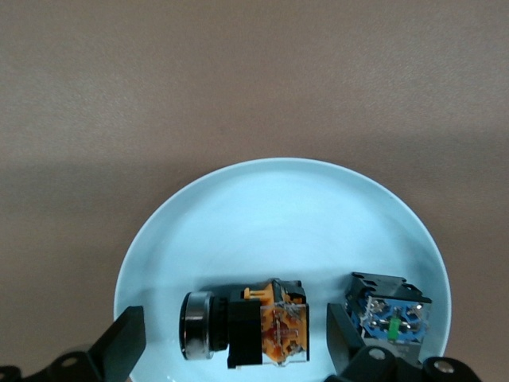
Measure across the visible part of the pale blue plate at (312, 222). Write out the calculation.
Actual span ~ 17.2 cm
Edge pixels: (121, 270), (444, 270)
Span in pixels = 444 - 121 = 323 px
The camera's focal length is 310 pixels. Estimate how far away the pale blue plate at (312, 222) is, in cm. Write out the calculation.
Depth = focal length * actual span / span in pixels = 310 * 17.2 / 323 = 16.5 cm
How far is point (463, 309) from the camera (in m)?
0.186
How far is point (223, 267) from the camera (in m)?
0.180
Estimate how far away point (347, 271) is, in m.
0.178
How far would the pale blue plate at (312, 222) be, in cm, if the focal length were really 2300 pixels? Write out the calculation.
Depth = focal length * actual span / span in pixels = 2300 * 17.2 / 323 = 122.5 cm
